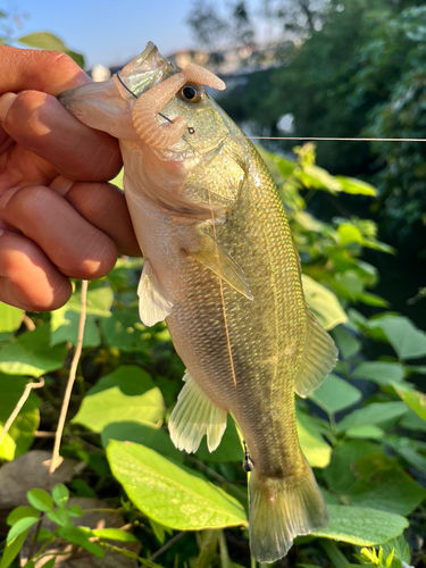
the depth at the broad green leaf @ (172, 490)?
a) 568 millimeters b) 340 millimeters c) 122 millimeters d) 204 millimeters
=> d) 204 millimeters
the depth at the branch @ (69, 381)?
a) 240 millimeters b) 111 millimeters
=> a) 240 millimeters
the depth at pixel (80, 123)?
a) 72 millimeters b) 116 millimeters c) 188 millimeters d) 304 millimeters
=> c) 188 millimeters
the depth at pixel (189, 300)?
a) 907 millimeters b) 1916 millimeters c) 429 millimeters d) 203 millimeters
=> d) 203 millimeters
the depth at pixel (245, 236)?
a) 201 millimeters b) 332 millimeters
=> a) 201 millimeters
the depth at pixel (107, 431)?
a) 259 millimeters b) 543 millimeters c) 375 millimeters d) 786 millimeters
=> a) 259 millimeters
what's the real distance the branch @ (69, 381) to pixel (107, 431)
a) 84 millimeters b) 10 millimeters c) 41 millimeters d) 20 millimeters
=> c) 41 millimeters
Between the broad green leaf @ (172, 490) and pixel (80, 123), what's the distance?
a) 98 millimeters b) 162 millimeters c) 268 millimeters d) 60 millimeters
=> b) 162 millimeters
